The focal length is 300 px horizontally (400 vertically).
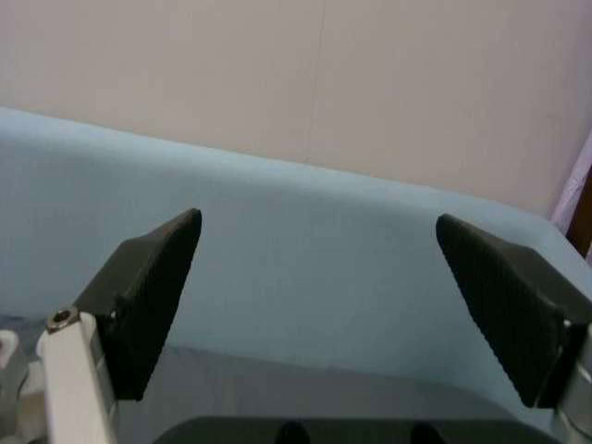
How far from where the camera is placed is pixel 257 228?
13.72 inches

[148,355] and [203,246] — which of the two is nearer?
[148,355]

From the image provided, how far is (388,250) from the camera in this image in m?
0.349

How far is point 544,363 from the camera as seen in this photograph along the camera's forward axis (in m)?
0.078

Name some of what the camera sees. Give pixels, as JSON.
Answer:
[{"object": "blue backrest", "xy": [315, 277]}]

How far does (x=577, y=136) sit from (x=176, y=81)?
59.7 centimetres

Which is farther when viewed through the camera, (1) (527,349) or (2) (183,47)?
(2) (183,47)

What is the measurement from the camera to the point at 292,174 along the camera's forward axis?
0.345m

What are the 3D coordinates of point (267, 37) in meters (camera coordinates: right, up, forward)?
(-0.035, 0.195, 0.413)

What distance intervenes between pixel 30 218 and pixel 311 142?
0.351 meters

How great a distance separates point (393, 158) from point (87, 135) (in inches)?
15.87

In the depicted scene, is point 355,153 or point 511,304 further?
point 355,153

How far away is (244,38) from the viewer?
0.413m

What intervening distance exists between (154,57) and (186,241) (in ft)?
1.274

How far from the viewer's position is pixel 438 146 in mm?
446

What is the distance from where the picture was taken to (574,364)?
0.074 meters

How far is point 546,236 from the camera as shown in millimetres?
362

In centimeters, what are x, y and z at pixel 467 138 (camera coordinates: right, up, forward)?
(26.1, 9.8, 44.4)
